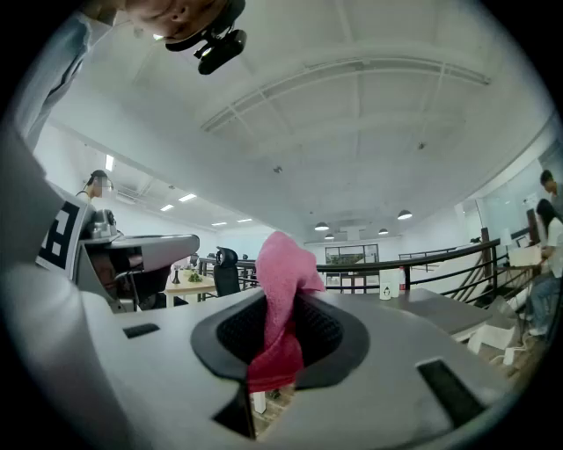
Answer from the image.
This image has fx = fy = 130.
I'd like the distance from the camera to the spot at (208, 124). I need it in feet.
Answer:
6.5
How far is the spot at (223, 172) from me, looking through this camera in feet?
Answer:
8.9
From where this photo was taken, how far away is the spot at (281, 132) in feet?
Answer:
8.2
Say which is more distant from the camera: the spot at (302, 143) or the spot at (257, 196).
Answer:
spot at (257, 196)
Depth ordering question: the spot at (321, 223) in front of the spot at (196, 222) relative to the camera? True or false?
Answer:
True.
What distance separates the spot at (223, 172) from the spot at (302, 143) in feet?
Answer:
6.3
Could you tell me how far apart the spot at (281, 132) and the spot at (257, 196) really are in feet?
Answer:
6.1
